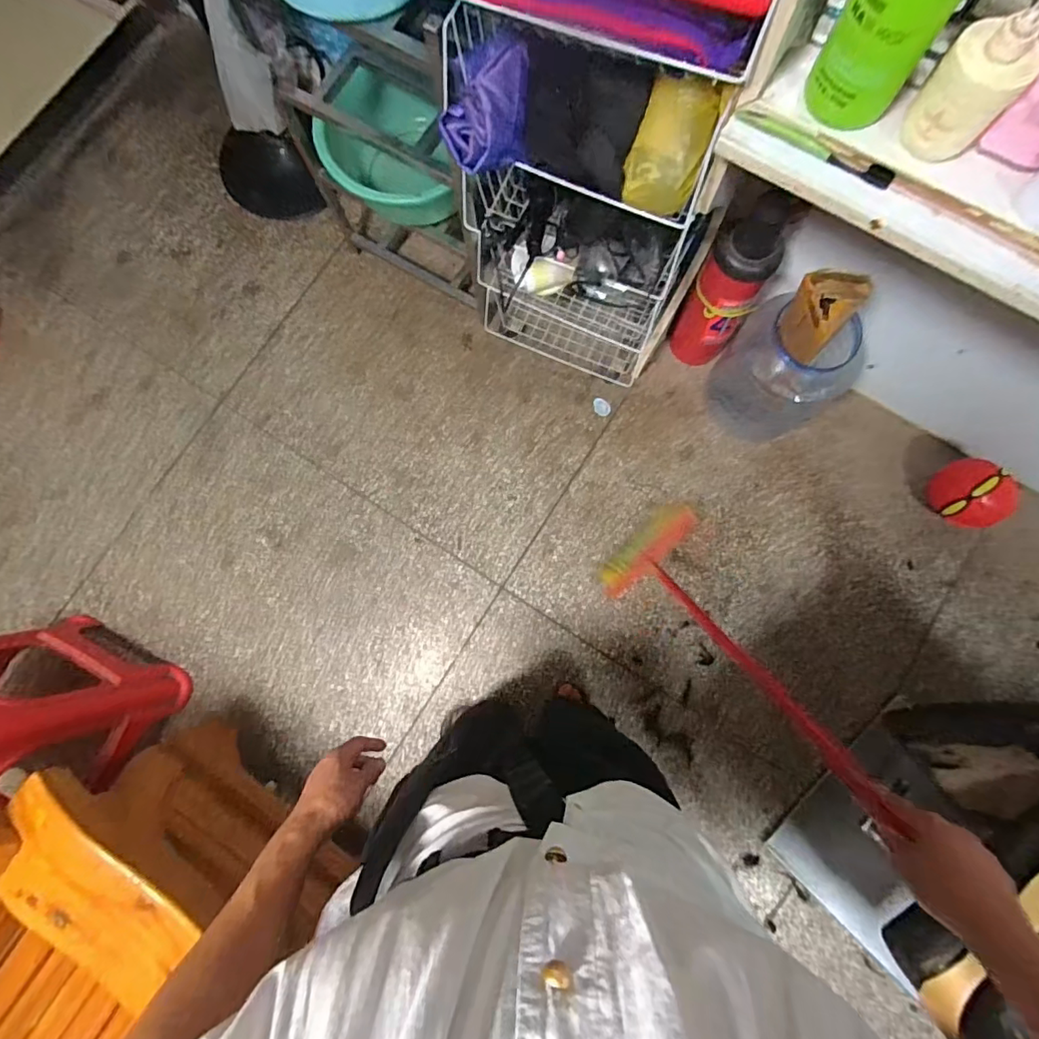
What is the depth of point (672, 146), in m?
0.637
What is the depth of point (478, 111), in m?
0.697
